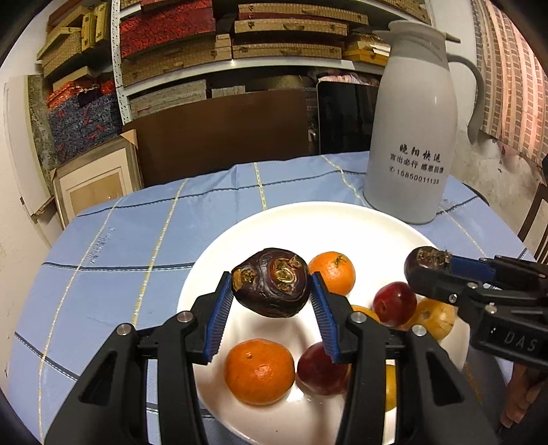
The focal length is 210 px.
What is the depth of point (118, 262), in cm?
24.1
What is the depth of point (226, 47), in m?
0.67
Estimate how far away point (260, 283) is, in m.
0.11
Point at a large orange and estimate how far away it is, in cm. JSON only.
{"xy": [259, 368], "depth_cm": 10.2}
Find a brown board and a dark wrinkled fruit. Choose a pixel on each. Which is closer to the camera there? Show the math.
Brown board: at (212, 135), depth: about 87.9 cm
Dark wrinkled fruit: at (273, 281), depth: about 10.7 cm
Compare the depths: 10.7 < 87.9
Closer to the camera: dark wrinkled fruit
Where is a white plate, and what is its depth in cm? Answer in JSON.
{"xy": [377, 243], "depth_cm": 22.4}
